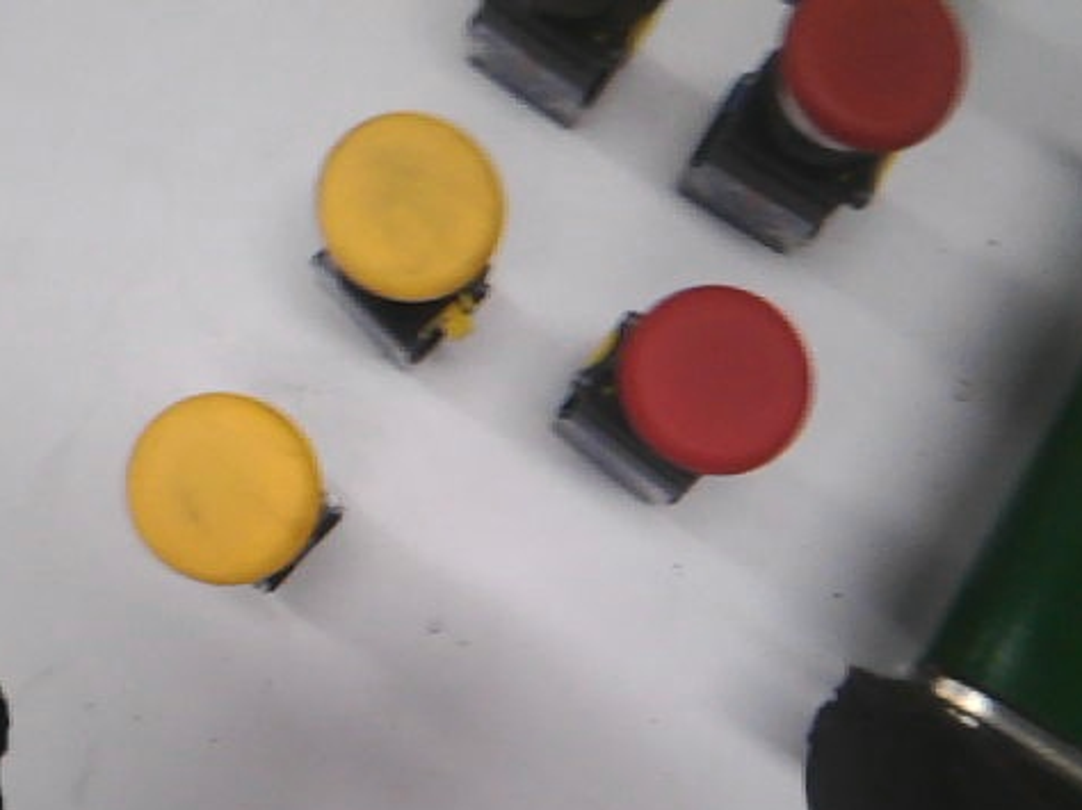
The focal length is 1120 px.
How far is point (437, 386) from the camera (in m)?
0.292
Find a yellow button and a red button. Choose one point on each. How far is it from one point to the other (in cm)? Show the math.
Yellow button: at (409, 192), depth: about 22.1 cm
Red button: at (715, 386), depth: about 22.0 cm
Difference across the image: about 7.1 cm
Depth difference = 22.1 - 22.0 = 0.1 cm
Straight-line distance = sqrt(difference across the image^2 + depth difference^2) = sqrt(7.1^2 + 0.1^2) = 7.1 cm
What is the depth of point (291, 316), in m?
0.292
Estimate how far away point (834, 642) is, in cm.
29.1
